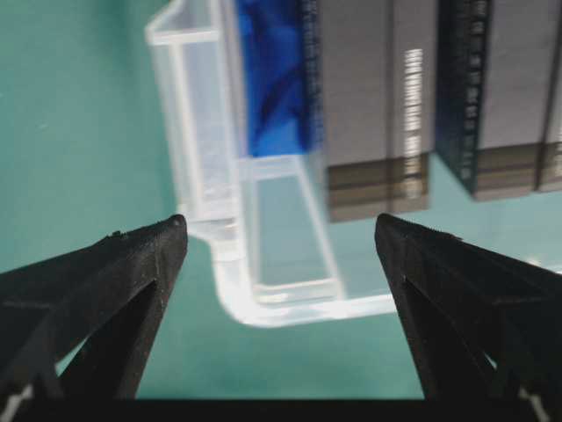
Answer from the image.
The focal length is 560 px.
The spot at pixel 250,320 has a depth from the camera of twenty-five centimetres.
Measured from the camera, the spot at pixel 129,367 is thirteen centimetres away.
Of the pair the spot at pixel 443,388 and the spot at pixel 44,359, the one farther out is the spot at pixel 443,388.
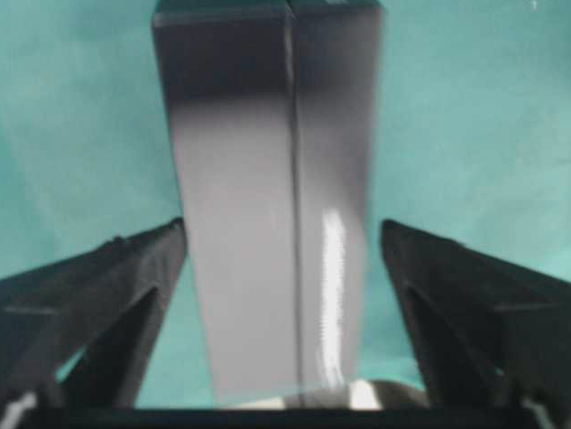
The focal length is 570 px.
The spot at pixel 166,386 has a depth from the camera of thirty-four centimetres.
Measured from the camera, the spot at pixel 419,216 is thirty centimetres away.
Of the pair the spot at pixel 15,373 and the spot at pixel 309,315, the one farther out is the spot at pixel 309,315.
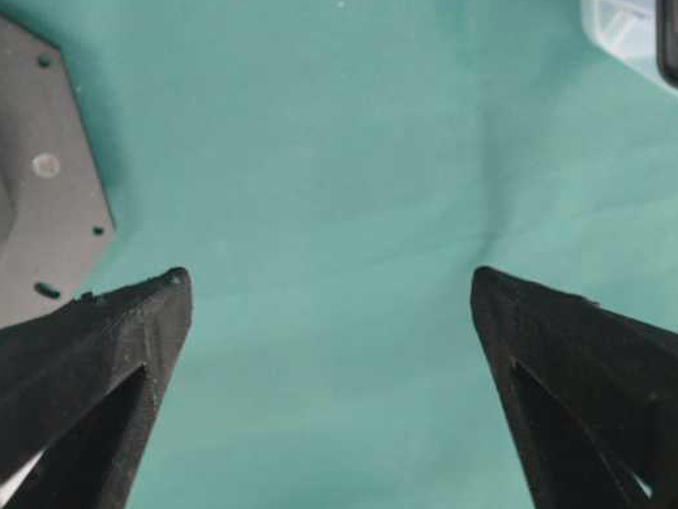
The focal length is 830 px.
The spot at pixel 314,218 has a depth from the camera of forty-one centimetres.
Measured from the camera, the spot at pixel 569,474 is thirteen centimetres away.
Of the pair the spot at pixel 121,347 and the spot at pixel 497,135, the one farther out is the spot at pixel 497,135.
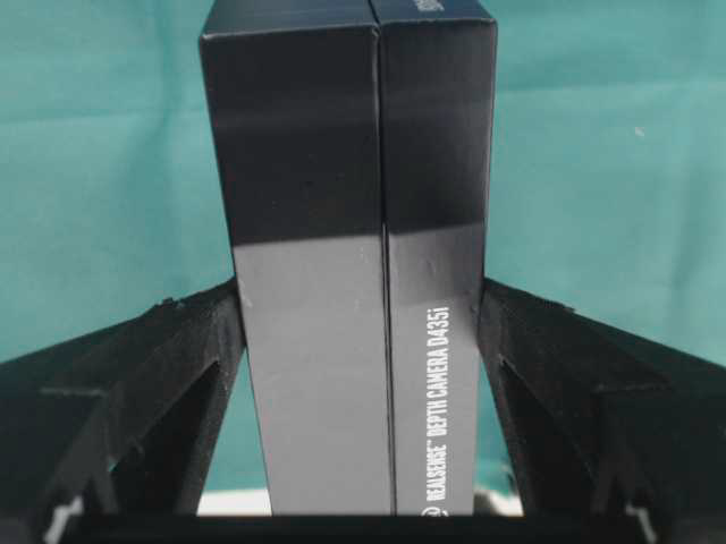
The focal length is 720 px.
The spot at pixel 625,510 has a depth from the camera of nine centimetres.
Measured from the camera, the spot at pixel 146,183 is thirty-seven centimetres away.
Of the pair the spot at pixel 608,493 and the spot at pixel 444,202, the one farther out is the spot at pixel 444,202.
